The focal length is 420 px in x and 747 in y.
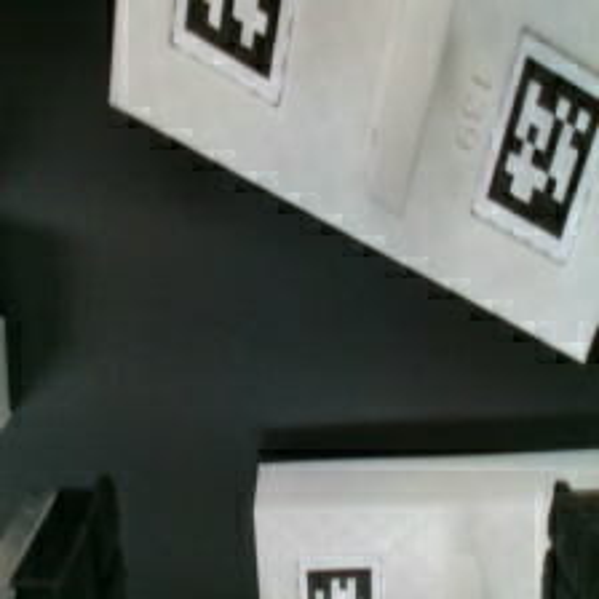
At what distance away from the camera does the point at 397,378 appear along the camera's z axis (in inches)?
5.06

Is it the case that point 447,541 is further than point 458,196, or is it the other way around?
point 447,541

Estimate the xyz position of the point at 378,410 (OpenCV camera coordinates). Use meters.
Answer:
(0.023, 0.020, 0.131)

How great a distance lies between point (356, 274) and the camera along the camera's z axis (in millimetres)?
121

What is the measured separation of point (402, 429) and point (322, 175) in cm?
5.7

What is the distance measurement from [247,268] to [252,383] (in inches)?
0.85

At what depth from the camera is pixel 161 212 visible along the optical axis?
0.118 metres

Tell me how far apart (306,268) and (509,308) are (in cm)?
5.4

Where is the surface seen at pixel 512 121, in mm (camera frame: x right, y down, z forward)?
(48, -22, 98)

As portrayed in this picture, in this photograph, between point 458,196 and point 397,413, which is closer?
point 458,196

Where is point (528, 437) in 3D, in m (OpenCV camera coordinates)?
(0.070, 0.025, 0.132)

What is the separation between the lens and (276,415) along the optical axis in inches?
5.23

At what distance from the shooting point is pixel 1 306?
0.414 ft

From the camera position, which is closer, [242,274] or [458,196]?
[458,196]

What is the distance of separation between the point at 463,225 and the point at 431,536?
0.055m

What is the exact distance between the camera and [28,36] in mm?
108

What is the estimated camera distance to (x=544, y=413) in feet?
0.427

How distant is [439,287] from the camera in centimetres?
12.1

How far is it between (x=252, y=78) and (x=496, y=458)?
0.097 metres

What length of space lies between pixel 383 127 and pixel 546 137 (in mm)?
43

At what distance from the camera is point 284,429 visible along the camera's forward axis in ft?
0.440
